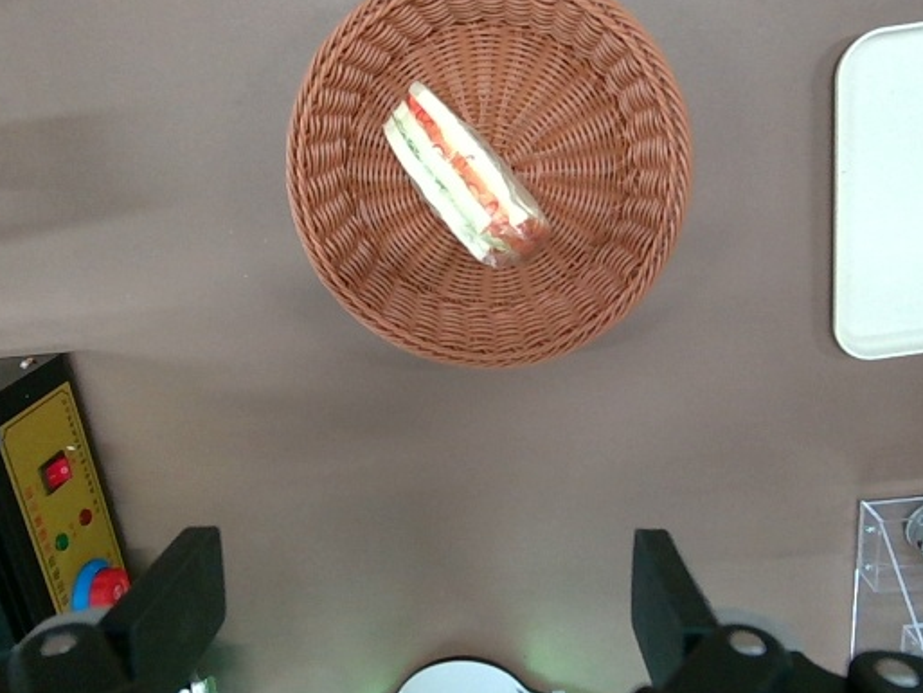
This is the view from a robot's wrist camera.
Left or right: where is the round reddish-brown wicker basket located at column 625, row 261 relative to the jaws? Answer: right
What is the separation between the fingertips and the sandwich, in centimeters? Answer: 33.2
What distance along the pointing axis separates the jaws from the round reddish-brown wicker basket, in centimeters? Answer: 38.6
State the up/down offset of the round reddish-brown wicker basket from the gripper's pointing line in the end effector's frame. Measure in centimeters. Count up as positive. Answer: 3.0
